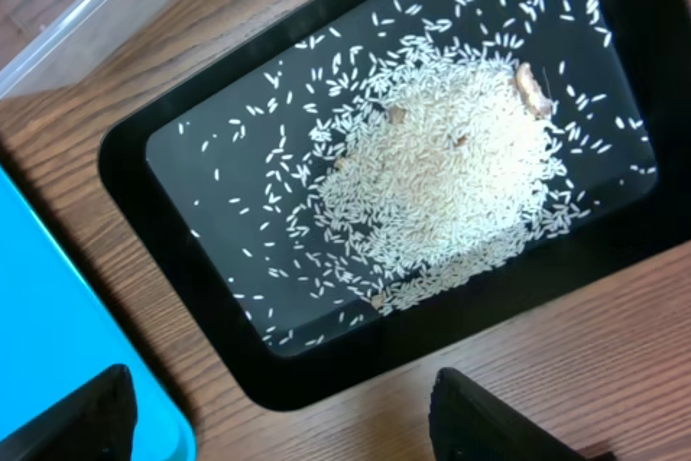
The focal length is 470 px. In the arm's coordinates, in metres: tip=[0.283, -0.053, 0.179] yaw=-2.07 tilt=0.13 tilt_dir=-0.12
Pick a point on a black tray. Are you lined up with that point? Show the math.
Black tray: at (678, 205)
Spot straight below the gripper: (298, 184)
Error right in the picture ~ 0.206 m
Error up in the picture ~ -0.005 m
Picture right, in the arm's axes = (cos(yaw), sin(yaw)) = (cos(-2.07), sin(-2.07)) = (-0.479, -0.878)
Picture up, in the arm's axes = (-sin(yaw), cos(yaw)) = (0.878, -0.479)
Move = error right * picture right + error up * picture up = 0.206 * (-0.479, -0.878) + (-0.005) * (0.878, -0.479) = (-0.103, -0.178) m
Target = tip + move = (0.283, -0.053) + (-0.103, -0.178) = (0.180, -0.231) m
Distance to move = sqrt((-0.103)**2 + (-0.178)**2) = 0.206 m
Lined up (within 0.02 m)? 0.206 >= 0.02, so no
